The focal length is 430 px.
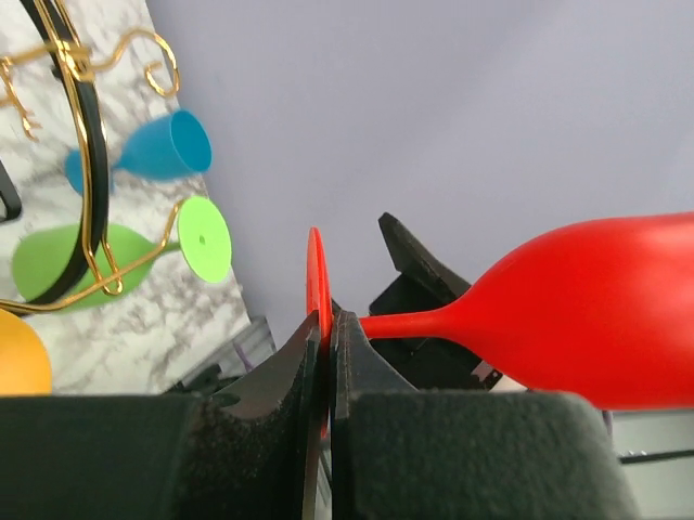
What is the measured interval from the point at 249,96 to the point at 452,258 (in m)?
0.496

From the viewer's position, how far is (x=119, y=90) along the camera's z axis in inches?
26.02

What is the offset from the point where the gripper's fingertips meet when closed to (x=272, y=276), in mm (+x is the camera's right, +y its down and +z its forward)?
(-158, 5, 746)

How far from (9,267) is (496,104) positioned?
27.97 inches

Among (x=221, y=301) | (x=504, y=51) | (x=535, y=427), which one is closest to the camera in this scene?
(x=535, y=427)

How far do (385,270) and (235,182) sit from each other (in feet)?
1.156

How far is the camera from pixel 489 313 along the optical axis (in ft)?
0.521

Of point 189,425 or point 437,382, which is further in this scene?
point 437,382

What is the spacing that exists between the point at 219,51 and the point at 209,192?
10.73 inches

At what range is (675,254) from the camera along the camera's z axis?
0.148m

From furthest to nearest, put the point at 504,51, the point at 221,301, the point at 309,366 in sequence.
the point at 221,301, the point at 504,51, the point at 309,366

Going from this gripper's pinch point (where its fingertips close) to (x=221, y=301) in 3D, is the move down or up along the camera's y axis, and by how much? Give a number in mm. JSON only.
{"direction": "down", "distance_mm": 49}

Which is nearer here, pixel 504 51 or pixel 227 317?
pixel 504 51

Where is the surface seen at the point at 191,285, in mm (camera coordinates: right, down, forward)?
(-273, 34, 726)

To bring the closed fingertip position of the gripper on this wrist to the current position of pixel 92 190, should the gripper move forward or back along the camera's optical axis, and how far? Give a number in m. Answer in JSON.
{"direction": "forward", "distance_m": 0.091}

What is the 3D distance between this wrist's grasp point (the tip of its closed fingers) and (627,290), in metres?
0.102

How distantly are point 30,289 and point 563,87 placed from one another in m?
0.755

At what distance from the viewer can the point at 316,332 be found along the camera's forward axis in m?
0.119

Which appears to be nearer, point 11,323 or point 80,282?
point 11,323

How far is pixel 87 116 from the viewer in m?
0.226

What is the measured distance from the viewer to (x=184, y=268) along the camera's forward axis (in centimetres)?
72.0

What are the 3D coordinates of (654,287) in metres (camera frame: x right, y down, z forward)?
(0.103, 0.007, 0.143)

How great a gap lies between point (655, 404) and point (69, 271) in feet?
1.018

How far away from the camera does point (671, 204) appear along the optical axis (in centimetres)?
67.7

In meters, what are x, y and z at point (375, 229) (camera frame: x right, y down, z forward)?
(0.047, -0.070, 0.812)

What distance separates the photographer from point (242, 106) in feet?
2.708

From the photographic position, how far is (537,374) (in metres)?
0.160
